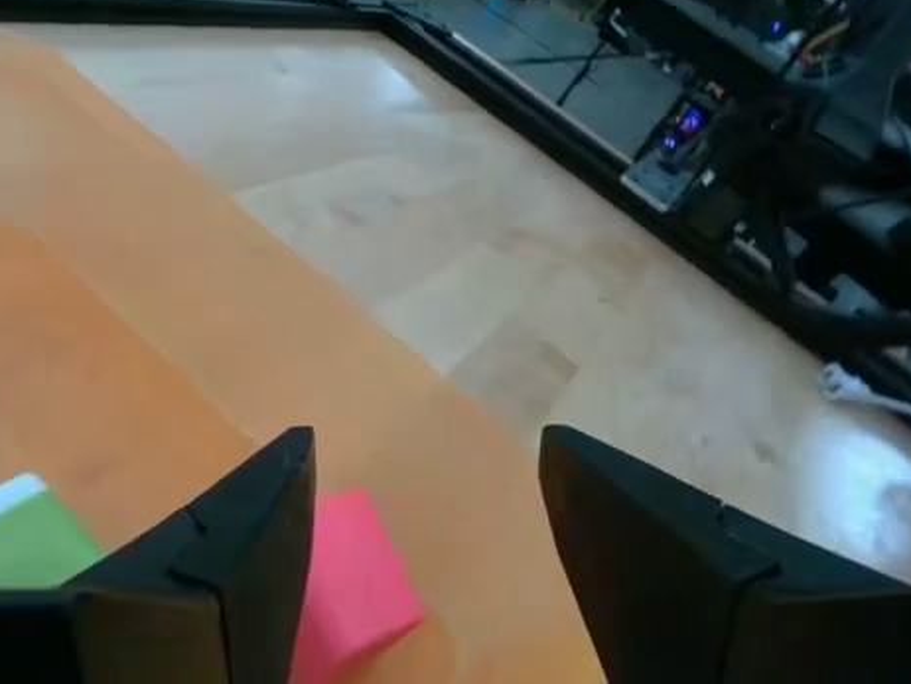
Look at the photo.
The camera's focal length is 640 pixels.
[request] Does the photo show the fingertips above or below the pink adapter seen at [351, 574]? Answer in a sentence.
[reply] The fingertips appear above the pink adapter seen at [351, 574] in the photo.
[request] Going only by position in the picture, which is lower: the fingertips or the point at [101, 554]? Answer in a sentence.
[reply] In the picture, the point at [101, 554] appears lower than the fingertips.
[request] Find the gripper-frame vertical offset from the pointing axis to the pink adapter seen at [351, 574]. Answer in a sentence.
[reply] The TCP, moving up or down in the tool frame to center on the pink adapter seen at [351, 574], needs to go 0.056 m down.
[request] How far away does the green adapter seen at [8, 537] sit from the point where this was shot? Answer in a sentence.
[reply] That's 0.136 m.
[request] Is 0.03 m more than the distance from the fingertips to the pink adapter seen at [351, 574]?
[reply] no
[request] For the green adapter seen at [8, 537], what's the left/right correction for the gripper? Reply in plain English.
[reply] For the green adapter seen at [8, 537]: 0.087 m to the left.
